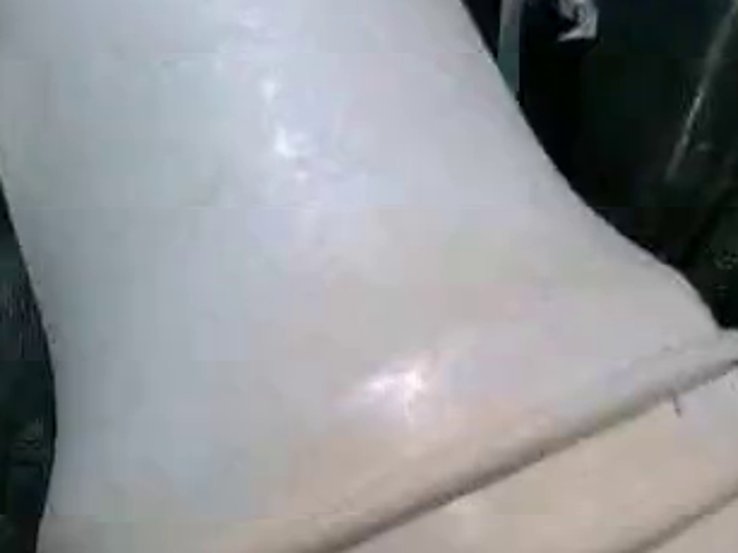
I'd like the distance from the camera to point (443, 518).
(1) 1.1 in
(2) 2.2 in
(2)
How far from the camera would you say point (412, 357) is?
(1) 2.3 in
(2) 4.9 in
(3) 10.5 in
(1)
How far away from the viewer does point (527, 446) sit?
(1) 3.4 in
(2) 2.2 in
(2)
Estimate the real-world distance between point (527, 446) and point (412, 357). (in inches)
0.3 in
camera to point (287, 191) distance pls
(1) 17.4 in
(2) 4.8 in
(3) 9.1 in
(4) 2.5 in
(4)
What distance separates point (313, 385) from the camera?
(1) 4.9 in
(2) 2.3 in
(2)
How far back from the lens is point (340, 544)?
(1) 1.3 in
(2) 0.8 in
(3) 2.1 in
(3)
